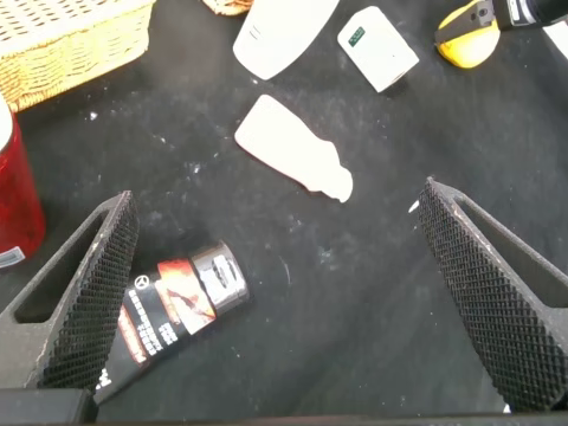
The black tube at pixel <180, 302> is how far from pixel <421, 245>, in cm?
26.2

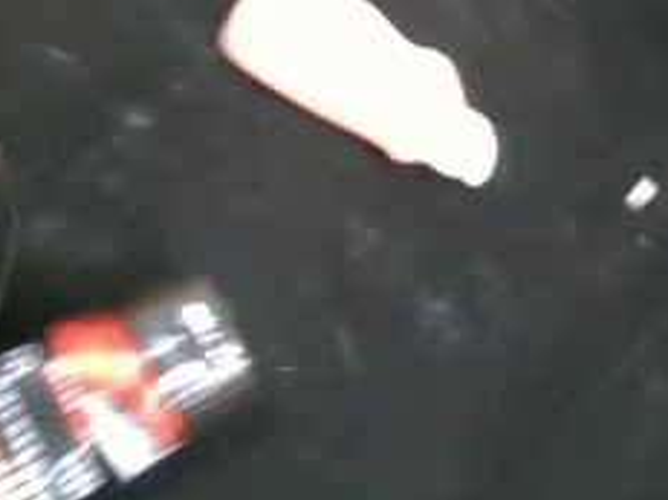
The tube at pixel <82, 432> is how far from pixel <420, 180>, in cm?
18.0

